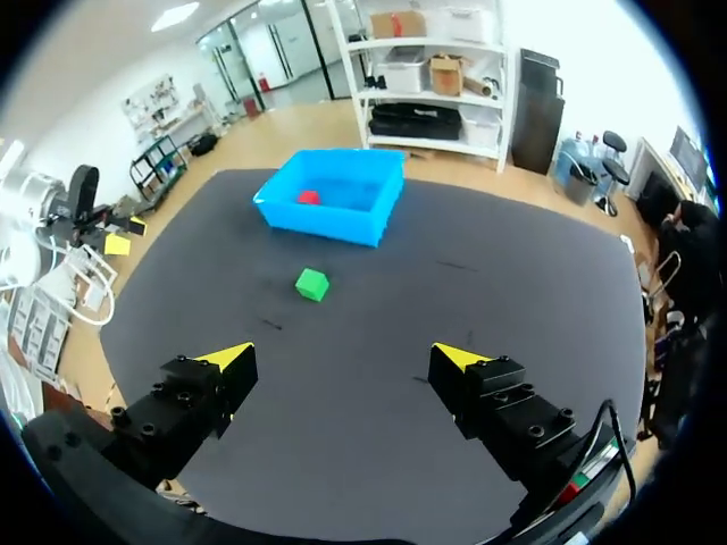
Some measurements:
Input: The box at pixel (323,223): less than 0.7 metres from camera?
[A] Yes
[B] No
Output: [A] Yes
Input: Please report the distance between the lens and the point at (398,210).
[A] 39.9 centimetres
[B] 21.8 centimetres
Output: [A] 39.9 centimetres
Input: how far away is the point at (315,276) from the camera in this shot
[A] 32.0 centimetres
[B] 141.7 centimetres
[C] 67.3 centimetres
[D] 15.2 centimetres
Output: [A] 32.0 centimetres
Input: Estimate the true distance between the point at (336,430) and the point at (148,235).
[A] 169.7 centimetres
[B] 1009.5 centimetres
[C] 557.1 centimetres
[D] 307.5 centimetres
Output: [D] 307.5 centimetres
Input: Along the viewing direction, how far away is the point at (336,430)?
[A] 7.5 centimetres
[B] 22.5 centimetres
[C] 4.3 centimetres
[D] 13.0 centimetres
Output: [B] 22.5 centimetres
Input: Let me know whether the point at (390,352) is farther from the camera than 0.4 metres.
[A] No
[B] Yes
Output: [A] No
